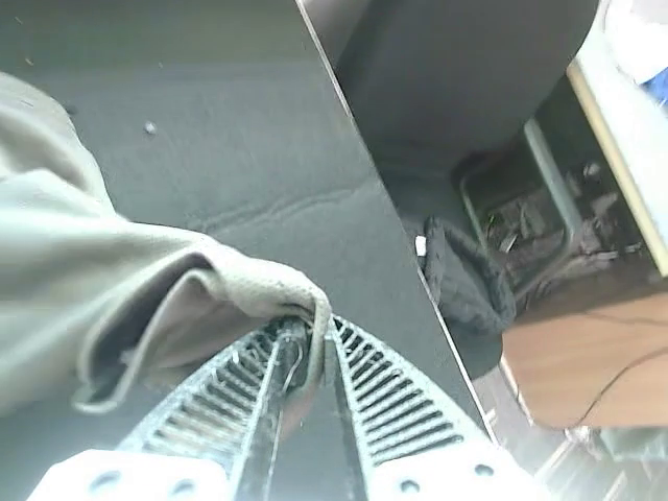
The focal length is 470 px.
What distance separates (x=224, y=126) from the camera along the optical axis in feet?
1.36

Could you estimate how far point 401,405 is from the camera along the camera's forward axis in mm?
86

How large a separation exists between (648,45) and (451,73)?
30.55 inches

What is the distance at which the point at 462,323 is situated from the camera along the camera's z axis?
1.02 meters

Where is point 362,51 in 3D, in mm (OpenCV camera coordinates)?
(50, -278, 688)

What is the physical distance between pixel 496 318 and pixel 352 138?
692 millimetres

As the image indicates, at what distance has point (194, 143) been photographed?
1.294 ft

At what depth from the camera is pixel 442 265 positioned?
95.9cm

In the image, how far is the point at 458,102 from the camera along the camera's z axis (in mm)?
866

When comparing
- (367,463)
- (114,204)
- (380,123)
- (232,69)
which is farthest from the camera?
(380,123)

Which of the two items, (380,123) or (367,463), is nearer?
(367,463)

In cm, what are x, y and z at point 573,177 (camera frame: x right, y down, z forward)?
(70.9, -19.0, 137.9)

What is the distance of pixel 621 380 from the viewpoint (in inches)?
53.02

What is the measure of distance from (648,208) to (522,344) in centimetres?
64.9

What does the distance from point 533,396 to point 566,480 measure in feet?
1.01

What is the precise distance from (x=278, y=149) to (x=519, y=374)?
1.47 m

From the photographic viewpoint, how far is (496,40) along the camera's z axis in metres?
0.74

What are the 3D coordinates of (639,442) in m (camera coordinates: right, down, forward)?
(1.065, 0.679, 1.620)

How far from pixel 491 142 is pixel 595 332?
2.257 ft

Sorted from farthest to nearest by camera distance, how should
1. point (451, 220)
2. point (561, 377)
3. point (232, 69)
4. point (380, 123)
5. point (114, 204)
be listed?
point (561, 377)
point (451, 220)
point (380, 123)
point (232, 69)
point (114, 204)

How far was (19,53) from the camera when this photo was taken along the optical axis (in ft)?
1.12

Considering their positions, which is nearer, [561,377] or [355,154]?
[355,154]

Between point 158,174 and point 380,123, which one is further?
point 380,123
